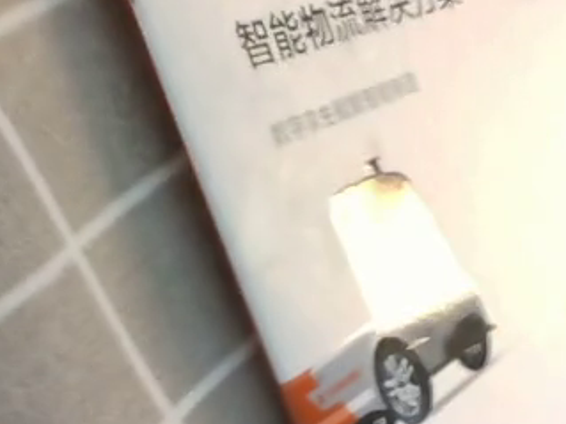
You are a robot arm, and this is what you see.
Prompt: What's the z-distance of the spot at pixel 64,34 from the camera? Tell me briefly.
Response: The depth is 9.0 inches.

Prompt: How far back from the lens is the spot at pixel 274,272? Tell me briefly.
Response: About 9.5 inches from the camera.

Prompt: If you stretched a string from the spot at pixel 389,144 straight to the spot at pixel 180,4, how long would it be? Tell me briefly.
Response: roughly 2.6 inches

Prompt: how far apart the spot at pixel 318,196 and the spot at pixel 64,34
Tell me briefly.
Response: It comes to 2.7 inches.

